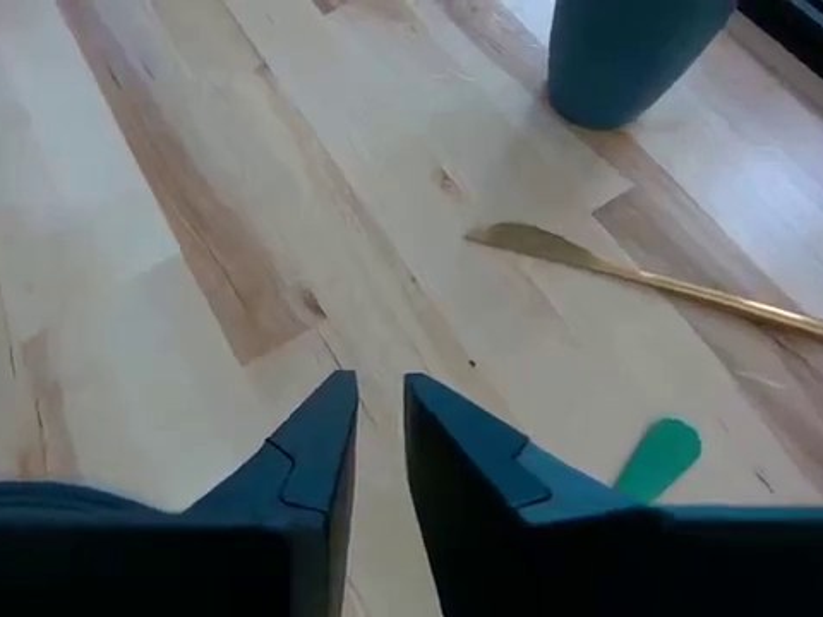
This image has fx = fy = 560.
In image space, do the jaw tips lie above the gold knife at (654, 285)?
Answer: no
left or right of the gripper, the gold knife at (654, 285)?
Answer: right
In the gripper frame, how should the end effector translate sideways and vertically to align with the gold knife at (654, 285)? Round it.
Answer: 5in to the right, 1in down
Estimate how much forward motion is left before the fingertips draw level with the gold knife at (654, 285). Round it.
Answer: 6in
